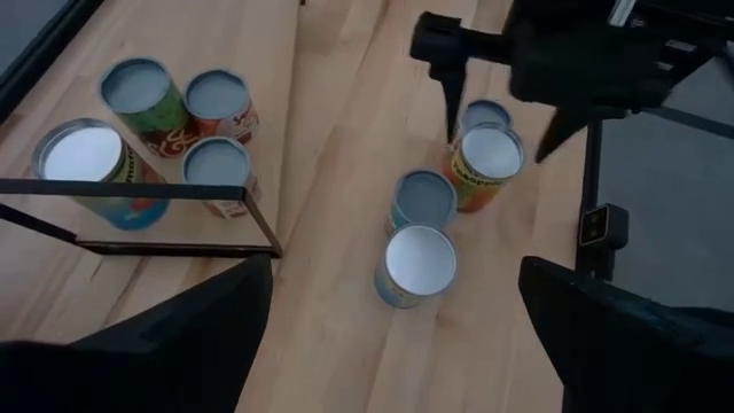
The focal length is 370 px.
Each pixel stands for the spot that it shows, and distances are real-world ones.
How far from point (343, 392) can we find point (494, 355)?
167mm

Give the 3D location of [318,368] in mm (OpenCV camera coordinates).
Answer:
(-53, 163, 381)

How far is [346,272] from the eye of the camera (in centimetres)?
42.0

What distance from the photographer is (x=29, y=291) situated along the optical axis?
0.382m

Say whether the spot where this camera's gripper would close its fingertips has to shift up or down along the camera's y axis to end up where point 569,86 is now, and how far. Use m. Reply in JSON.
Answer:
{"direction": "up", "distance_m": 0.094}

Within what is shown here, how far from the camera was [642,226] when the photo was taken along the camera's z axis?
1417 millimetres

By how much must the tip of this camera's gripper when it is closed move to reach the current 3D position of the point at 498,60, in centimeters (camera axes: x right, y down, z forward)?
(8.7, -13.2, 16.8)

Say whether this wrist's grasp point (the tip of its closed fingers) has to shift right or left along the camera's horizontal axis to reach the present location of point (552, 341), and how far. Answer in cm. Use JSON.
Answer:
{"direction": "right", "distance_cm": 3.5}

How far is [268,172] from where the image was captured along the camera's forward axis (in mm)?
407

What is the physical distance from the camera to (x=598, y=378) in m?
0.077

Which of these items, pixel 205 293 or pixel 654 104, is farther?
pixel 654 104

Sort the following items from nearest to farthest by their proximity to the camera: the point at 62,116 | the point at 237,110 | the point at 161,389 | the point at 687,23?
1. the point at 161,389
2. the point at 237,110
3. the point at 62,116
4. the point at 687,23

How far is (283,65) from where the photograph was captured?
0.463 metres

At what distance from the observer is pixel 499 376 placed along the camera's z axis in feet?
1.296

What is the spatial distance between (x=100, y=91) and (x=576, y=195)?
54.0 centimetres

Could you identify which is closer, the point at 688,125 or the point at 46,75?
the point at 46,75

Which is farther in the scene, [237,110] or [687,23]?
[687,23]

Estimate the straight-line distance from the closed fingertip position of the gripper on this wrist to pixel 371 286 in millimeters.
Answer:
314

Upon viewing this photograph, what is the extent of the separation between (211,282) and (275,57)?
1.456ft

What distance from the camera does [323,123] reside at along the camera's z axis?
488mm

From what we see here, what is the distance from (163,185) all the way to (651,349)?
0.878ft

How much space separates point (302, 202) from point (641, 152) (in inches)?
65.65

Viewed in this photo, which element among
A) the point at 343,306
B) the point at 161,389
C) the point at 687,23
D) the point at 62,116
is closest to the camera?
the point at 161,389

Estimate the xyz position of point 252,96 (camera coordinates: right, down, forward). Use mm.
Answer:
(-139, -135, 442)

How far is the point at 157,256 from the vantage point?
407mm

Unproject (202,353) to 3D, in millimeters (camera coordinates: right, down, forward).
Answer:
(-31, 27, 69)

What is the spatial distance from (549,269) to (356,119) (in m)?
0.427
